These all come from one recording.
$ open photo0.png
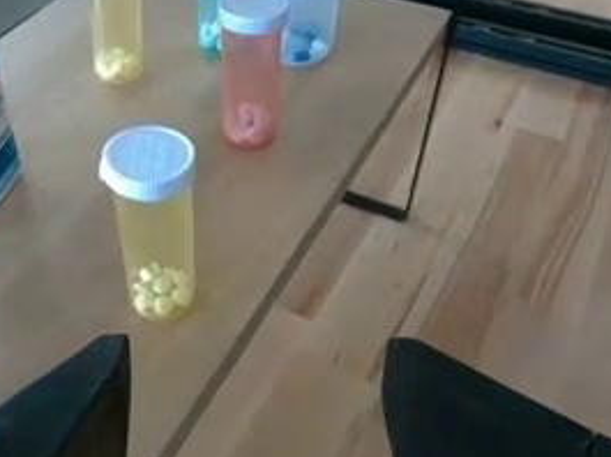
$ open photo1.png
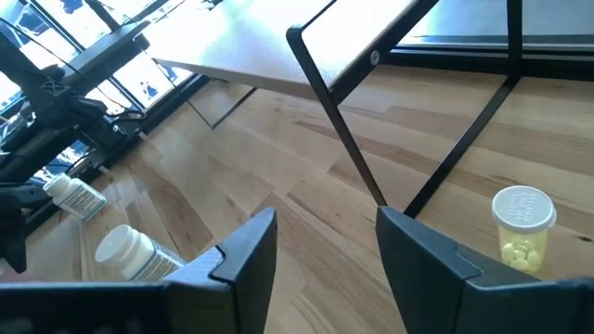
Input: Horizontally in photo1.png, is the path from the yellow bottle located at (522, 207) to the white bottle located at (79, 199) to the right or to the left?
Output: Left.
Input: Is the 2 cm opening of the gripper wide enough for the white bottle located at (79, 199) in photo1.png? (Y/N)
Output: N.
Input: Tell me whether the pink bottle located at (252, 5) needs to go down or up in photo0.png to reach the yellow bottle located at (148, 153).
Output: Down.
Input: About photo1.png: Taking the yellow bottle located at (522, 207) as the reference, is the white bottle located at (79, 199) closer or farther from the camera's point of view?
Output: Farther.
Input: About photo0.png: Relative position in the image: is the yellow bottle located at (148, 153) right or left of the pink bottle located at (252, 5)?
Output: Left.
